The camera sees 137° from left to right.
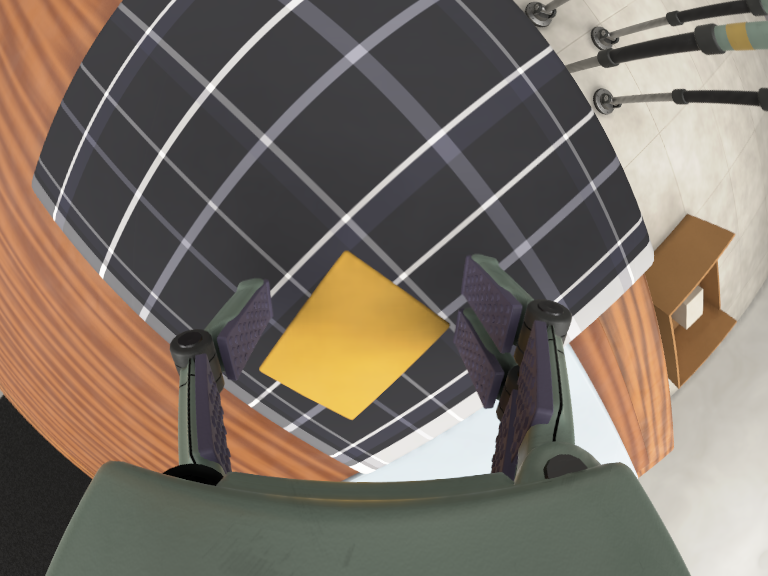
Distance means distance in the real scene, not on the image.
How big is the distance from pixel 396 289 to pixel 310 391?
73 mm

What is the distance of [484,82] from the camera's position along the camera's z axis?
0.170 metres

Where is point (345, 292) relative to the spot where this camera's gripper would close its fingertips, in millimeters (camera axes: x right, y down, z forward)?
(-9, -8, 6)

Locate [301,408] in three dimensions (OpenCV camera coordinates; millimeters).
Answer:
(-76, 111, 274)

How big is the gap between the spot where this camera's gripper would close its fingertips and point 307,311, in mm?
28

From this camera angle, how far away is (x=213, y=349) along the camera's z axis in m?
0.090

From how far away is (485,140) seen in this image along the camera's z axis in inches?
7.34

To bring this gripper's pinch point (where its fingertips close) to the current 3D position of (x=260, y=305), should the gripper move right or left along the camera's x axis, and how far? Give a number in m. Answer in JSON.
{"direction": "left", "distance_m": 0.042}

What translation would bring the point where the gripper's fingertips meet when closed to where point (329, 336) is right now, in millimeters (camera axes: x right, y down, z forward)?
(-17, 12, 15)

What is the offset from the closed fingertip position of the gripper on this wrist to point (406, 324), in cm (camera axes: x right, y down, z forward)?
(1.8, 0.6, 1.4)

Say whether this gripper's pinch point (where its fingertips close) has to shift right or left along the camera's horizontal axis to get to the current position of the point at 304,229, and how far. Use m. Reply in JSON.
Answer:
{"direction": "left", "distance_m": 0.045}

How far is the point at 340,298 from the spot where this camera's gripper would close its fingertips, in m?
0.014

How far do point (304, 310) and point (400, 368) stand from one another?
0.055 m

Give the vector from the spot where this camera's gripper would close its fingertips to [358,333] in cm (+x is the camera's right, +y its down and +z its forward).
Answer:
(-0.4, 1.1, 1.5)

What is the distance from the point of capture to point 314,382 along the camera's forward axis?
157mm

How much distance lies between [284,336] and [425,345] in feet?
0.219

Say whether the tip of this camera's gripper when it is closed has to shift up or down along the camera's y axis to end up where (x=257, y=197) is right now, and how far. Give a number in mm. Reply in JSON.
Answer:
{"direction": "up", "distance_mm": 70}

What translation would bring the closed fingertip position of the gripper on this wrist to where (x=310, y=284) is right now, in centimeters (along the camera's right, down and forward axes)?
(-4.5, -1.3, 9.3)

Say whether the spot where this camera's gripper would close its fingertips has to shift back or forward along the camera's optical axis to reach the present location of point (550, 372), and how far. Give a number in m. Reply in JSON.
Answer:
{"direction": "back", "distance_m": 0.068}

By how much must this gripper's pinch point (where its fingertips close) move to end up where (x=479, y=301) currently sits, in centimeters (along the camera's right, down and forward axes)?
(4.4, -0.5, -1.1)
